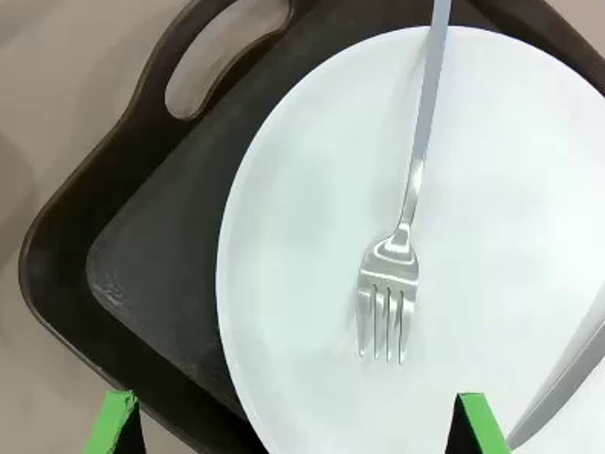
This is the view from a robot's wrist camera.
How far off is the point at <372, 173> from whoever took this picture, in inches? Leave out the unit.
9.3
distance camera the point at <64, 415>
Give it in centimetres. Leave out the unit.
21.7
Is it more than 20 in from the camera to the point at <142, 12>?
No.
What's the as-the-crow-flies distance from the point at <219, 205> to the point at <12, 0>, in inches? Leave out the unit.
6.1
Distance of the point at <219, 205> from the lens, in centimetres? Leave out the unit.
24.5
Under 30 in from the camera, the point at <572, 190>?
Yes.
